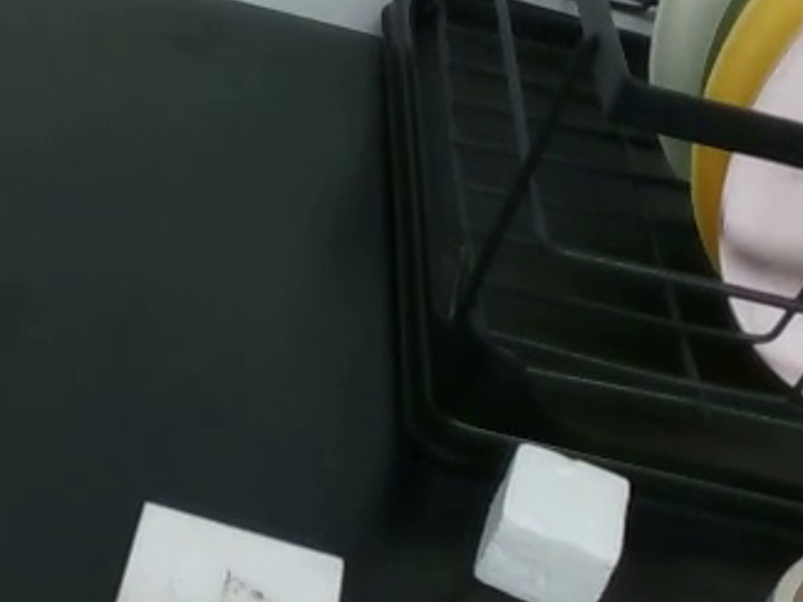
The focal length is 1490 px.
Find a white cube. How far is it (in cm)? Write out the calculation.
Pixel: (556, 521)
Endpoints: (490, 509), (618, 556)
Size in the image = √((618 - 490)² + (556 - 509)²) = 136 px
True size ≈ 3.7 cm
Depth = focal length × true size / size in the image = 1490 × 3.7 / 136 = 40.5 cm
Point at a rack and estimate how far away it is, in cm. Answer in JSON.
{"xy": [568, 323], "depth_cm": 52.2}
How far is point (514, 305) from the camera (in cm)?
51.9
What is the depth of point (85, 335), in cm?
47.1
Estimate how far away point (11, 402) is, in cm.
43.7
